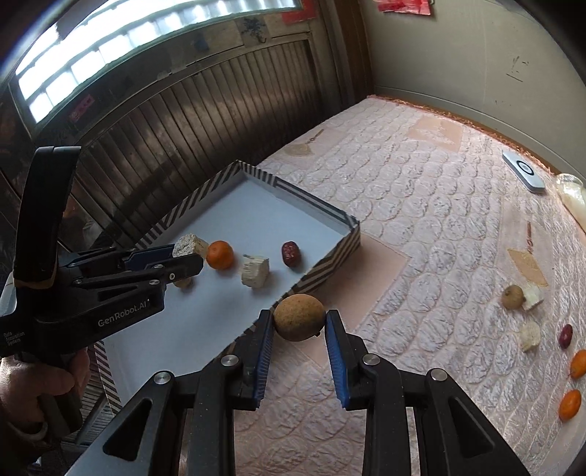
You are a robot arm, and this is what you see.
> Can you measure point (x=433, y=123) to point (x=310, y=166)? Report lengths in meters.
0.296
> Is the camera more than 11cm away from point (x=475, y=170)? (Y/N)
Y
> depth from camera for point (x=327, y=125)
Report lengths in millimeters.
399
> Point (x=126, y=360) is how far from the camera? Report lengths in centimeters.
21.1
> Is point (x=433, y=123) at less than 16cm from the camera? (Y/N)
N
